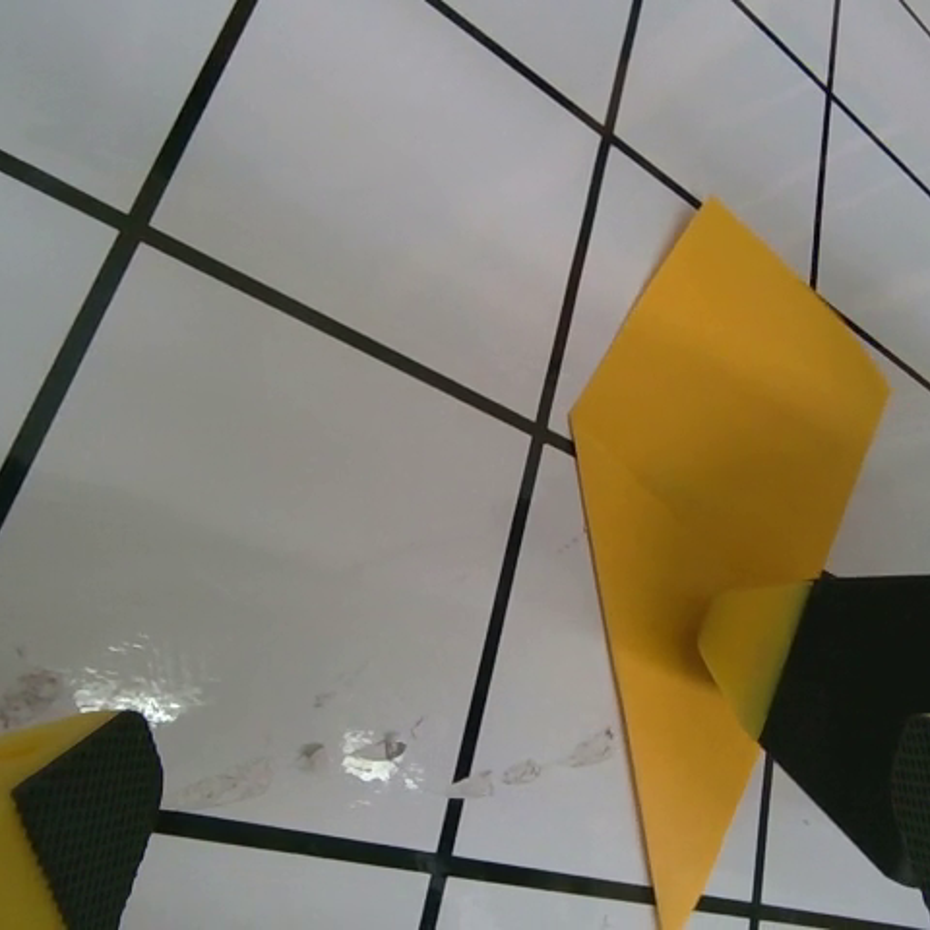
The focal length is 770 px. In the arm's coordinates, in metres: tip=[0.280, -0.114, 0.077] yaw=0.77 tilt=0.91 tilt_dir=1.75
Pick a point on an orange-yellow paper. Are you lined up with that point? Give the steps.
Orange-yellow paper: pixel (727, 411)
Where the gripper would land if lowered vertically: (314, 718)
Offset right in the image ≈ 0.124 m
Offset up in the image ≈ 0.086 m
Image right, in the arm's axes = (cos(yaw), sin(yaw)) = (cos(0.77), sin(0.77)) = (0.718, 0.696)
Image up, in the arm's axes = (-sin(yaw), cos(yaw)) = (-0.696, 0.718)
Move = offset right × image right + offset up × image up = 0.124 × (0.718, 0.696) + 0.086 × (-0.696, 0.718) = (0.029, 0.148) m
New position = tip + move = (0.280, -0.114) + (0.029, 0.148) = (0.309, 0.034) m
Length of the move = √(0.029² + 0.148²) = 0.151 m
Lined up (within 0.02 m)? 0.151 ≥ 0.02, so no
